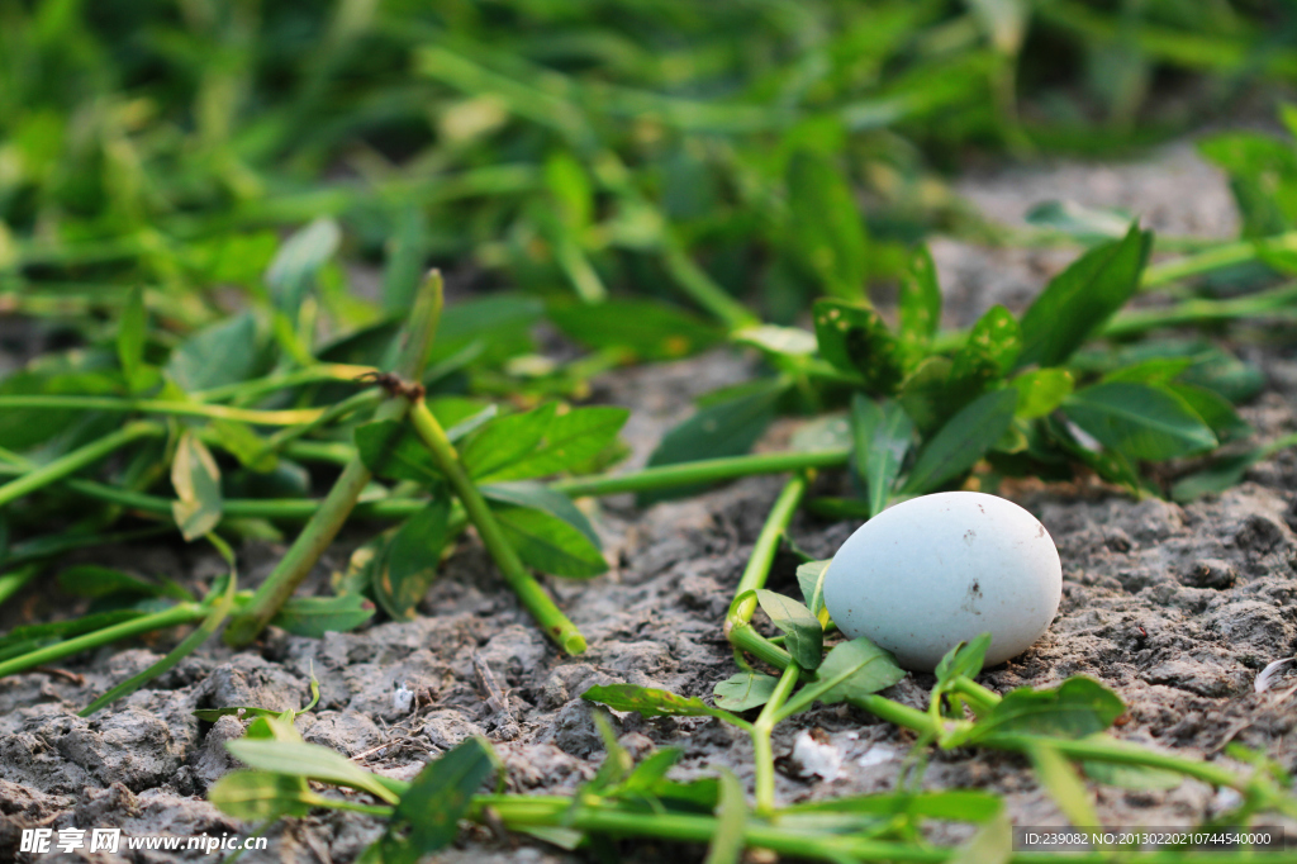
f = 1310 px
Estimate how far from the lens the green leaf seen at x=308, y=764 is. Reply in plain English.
The distance from the camera to the green leaf seen at x=308, y=764 is 24.7 cm.

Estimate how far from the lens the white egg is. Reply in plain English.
The distance from the camera to the white egg is 27.2 cm.

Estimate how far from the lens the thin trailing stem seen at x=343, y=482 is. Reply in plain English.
The distance from the camera to the thin trailing stem seen at x=343, y=482 is 32.2 cm.

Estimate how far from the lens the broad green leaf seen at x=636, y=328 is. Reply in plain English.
The distance from the camera to the broad green leaf seen at x=636, y=328 is 44.5 cm.

